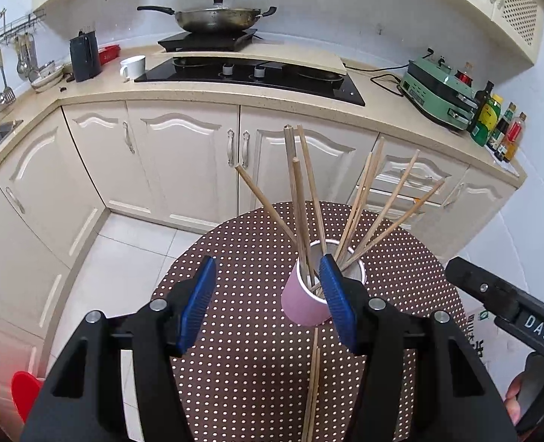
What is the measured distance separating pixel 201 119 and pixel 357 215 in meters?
0.555

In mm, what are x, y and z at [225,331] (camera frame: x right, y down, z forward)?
(-61, 149, 283)

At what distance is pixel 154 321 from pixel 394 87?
3.616 ft

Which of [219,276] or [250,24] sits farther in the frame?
[250,24]

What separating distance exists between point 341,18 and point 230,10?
541 millimetres

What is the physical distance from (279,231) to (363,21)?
39.53 inches

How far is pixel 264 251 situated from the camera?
36.5 cm

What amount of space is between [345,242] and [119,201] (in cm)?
116.3

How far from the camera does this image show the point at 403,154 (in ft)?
1.996

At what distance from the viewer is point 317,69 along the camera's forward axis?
634 mm

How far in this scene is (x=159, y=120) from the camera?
24.38 inches

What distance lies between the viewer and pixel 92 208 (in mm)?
947

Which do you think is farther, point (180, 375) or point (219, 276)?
point (219, 276)

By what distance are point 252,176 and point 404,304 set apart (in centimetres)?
60.5

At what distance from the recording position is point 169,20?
744 mm

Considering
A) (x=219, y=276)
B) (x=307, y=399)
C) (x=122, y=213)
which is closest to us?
(x=307, y=399)

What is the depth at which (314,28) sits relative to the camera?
0.752 metres

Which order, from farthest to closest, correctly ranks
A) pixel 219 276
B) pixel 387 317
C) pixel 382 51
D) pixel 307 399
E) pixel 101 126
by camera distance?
pixel 382 51 → pixel 101 126 → pixel 219 276 → pixel 307 399 → pixel 387 317

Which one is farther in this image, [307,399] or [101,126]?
[101,126]

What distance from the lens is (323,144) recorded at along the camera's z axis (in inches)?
24.84

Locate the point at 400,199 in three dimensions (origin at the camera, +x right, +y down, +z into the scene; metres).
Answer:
(0.469, -0.070, 0.756)

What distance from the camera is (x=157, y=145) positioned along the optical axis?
2.298 feet

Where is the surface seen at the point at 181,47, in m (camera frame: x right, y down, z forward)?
(-0.287, -0.541, 0.537)
